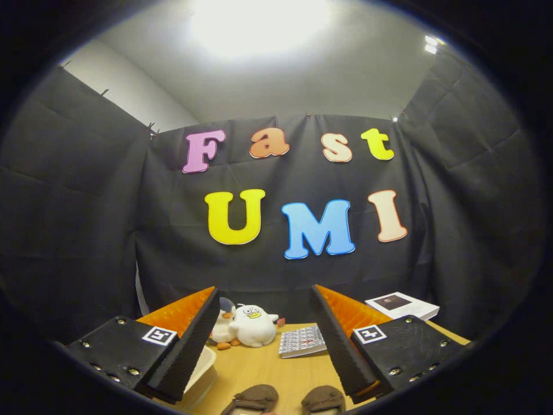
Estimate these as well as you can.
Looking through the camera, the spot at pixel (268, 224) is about 0.941 m away.
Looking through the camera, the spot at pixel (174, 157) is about 1.070 m away.
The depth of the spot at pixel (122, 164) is 0.846 m.
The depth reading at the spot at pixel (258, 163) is 1.045 m.
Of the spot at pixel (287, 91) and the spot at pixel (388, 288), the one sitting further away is the spot at pixel (287, 91).
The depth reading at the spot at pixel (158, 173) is 1.037 m.
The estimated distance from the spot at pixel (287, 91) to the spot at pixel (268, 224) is 2.079 m.
